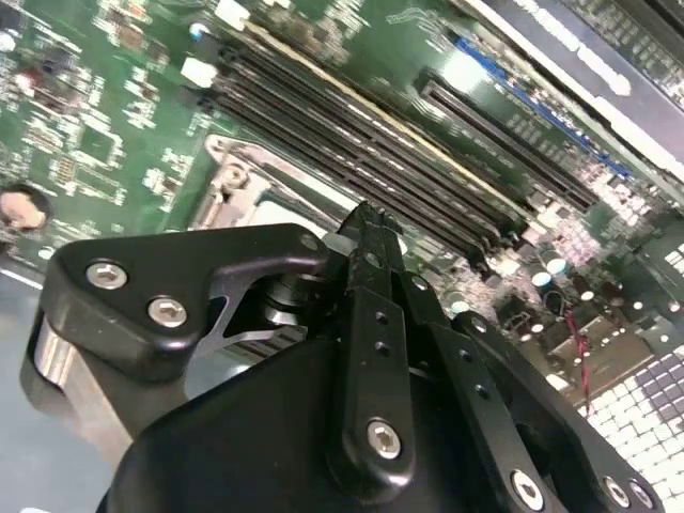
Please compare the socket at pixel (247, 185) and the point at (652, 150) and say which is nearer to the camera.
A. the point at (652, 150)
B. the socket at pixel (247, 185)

A. the point at (652, 150)

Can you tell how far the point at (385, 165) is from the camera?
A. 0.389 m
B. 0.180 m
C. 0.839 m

B. 0.180 m

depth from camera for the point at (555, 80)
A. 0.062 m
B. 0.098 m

B. 0.098 m

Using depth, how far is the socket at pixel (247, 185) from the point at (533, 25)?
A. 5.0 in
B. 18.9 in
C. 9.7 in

A. 5.0 in

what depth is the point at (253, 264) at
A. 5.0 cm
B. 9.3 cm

B. 9.3 cm

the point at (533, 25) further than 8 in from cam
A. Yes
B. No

B. No

